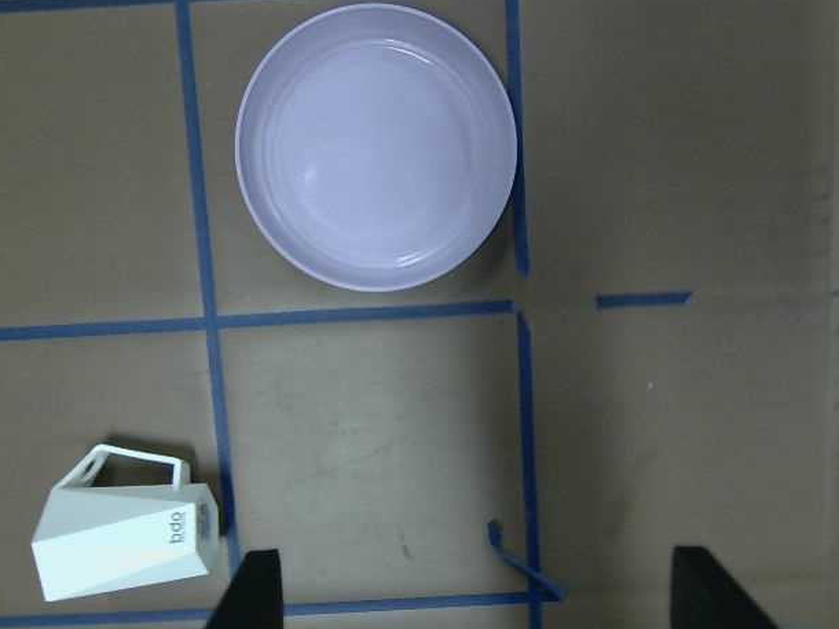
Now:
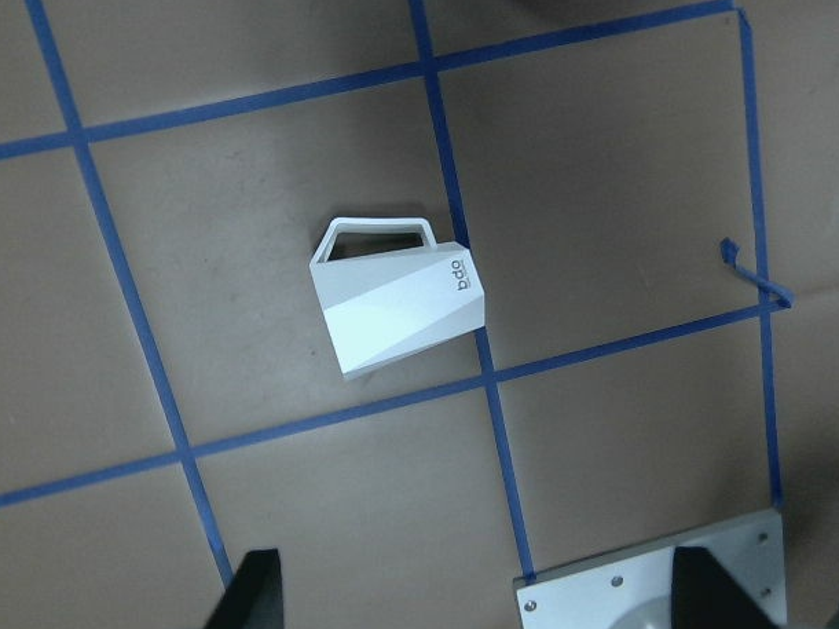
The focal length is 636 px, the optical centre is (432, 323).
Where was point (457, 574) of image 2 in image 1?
out of view
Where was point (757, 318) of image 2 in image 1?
[525, 605]
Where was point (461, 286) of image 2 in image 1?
[174, 540]
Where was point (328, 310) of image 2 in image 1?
[39, 543]
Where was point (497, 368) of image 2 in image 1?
hidden
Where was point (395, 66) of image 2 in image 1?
[180, 319]
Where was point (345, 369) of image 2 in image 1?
[49, 599]
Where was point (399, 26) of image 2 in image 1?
[188, 287]
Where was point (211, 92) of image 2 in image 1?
[17, 319]
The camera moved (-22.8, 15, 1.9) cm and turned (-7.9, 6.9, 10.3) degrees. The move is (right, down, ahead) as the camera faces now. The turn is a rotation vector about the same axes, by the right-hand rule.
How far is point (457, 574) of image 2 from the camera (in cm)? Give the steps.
Same point in image 1: out of view, so can't triangulate
Depth ≈ 54.9 cm
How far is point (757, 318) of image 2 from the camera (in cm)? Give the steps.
Same point in image 1: (525, 605)
Lens distortion: small
Without the rotation = (525, 605) rotated by (7.9, -6.9, -10.3) degrees = (484, 490)
Parallax in x = 484 - 757 = -273 px
Pixels from centre = 484 - 432 = 52 px
Depth = (focal length * move right - pixels from centre * move ahead) / parallax = (636 * (-22.8) - 52 * 1.9) / (-273) = (-14500.8 - 98.8) / (-273) = -14599.6 / (-273) = 53.5 cm
